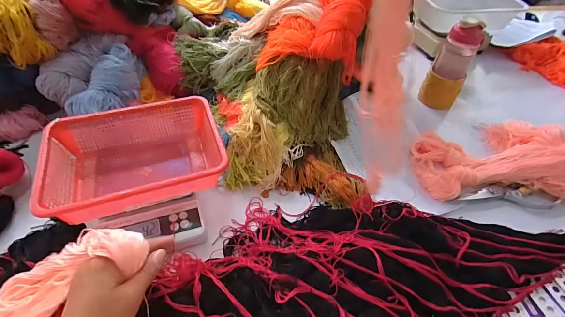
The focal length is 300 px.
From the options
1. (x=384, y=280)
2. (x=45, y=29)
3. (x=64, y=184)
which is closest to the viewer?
(x=384, y=280)

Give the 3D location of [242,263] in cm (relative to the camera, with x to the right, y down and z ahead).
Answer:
(-5.4, 14.1, 41.0)

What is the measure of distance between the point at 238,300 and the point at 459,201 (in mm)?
420

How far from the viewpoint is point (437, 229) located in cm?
45.4

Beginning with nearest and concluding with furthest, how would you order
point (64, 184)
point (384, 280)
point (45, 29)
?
1. point (384, 280)
2. point (64, 184)
3. point (45, 29)

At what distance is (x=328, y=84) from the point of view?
0.602m

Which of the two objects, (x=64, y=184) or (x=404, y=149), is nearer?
(x=64, y=184)

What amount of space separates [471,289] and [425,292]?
67 mm

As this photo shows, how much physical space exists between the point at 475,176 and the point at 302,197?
12.73 inches

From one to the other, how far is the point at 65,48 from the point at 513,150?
0.886 meters

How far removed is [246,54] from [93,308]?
523 millimetres

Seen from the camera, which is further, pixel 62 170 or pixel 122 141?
pixel 122 141

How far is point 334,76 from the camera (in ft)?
1.974

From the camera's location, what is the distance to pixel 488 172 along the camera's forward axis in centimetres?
56.7

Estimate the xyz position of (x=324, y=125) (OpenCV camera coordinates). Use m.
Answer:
(0.084, -0.065, 0.600)

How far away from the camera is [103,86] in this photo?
545 mm

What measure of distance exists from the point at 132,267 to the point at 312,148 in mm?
355

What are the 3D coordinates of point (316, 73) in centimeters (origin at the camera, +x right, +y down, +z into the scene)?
(6.6, -16.4, 58.6)

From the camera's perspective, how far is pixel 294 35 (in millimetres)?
562

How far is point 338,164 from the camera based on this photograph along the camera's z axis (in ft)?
1.896

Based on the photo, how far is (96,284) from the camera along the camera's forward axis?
28.9 cm

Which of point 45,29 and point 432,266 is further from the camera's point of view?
point 45,29

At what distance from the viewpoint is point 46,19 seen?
0.519 m
